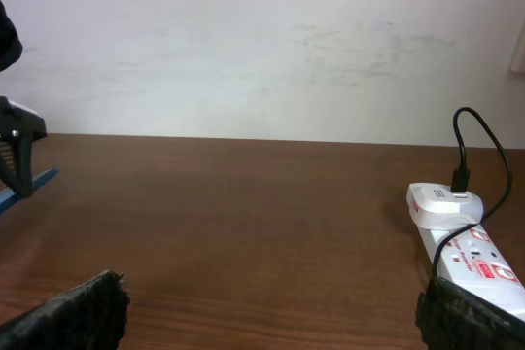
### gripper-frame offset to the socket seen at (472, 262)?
18.8 cm to the right, 13.1 cm down and 16.7 cm forward.

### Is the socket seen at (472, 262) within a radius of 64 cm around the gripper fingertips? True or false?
True.

